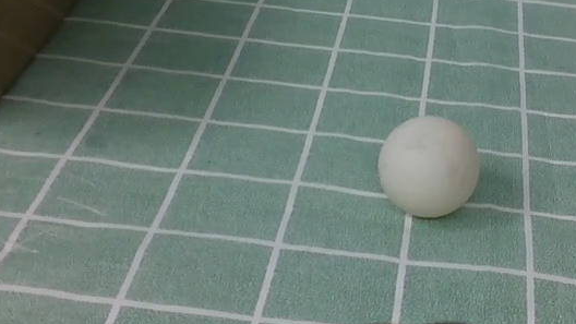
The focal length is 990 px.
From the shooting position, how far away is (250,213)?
398mm

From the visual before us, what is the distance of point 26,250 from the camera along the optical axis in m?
0.379

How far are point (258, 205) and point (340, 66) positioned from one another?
0.405 ft

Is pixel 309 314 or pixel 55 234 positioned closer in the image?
pixel 309 314

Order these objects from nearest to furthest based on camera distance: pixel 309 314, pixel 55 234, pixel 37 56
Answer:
1. pixel 309 314
2. pixel 55 234
3. pixel 37 56

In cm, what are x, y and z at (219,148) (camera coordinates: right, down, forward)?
(-2.9, -0.6, 43.5)

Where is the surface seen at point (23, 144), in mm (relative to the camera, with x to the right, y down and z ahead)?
(-112, -8, 435)

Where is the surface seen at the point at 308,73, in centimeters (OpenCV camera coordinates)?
(1.0, -4.4, 49.2)

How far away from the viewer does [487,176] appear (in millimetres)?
423

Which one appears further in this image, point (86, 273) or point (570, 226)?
point (570, 226)

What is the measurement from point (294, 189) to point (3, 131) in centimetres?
13.1

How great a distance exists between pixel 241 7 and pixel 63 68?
0.110 m

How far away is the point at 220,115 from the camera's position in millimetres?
459

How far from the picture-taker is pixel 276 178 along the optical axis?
0.419 m

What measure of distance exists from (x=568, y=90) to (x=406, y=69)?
8.2 cm

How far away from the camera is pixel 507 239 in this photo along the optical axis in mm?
387

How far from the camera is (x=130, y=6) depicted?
54.6cm

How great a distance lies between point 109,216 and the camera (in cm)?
39.6

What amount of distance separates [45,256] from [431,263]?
5.63 inches

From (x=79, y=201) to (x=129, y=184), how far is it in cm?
2.1

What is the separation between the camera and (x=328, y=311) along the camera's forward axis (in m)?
0.353

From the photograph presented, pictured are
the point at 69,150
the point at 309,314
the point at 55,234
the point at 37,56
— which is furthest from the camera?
the point at 37,56
